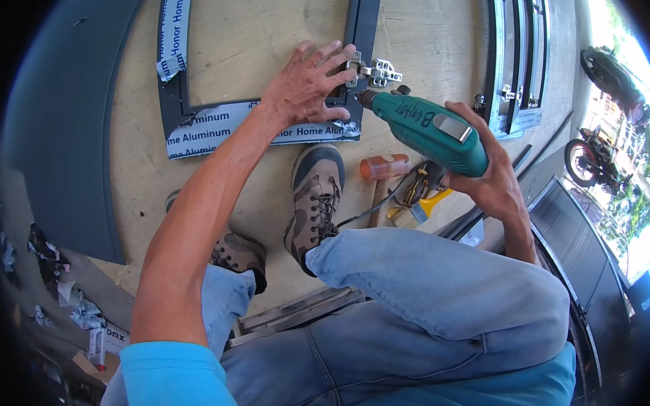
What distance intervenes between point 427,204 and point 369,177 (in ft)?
0.805

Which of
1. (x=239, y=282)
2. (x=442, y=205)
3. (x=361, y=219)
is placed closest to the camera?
(x=239, y=282)

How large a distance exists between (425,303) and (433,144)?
0.166 meters

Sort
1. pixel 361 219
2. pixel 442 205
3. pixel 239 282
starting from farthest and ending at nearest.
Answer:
pixel 442 205 > pixel 361 219 > pixel 239 282

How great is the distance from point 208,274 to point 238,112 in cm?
25.6

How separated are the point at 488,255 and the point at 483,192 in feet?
0.220

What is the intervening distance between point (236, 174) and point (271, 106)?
113 mm

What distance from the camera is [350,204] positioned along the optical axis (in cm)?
49.4

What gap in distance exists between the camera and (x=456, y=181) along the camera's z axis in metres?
0.218

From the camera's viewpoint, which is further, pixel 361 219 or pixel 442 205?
pixel 442 205

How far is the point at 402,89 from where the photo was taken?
238 mm

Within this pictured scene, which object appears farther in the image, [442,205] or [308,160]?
[442,205]

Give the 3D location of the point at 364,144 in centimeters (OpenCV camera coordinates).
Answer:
(7.6, -11.4, 42.2)

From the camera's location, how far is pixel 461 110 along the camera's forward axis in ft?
0.587

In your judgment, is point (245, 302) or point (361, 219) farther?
point (361, 219)

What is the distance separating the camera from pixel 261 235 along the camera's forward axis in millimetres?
465

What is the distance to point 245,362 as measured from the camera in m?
0.252

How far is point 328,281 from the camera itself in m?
0.365

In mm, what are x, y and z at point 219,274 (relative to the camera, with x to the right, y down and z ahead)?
(-176, 118, 328)

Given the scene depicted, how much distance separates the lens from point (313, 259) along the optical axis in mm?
357

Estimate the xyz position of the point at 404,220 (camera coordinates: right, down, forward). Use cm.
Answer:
(21.1, 4.6, 56.5)

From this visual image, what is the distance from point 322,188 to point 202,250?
243mm

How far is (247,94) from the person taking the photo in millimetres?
293
